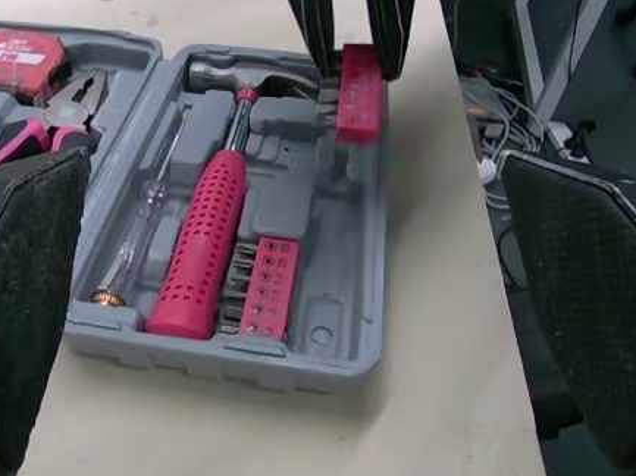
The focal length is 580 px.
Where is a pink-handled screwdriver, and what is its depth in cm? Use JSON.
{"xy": [184, 312], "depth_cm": 21.1}
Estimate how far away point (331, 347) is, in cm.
21.0
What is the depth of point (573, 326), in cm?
7.8
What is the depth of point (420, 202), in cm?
29.1
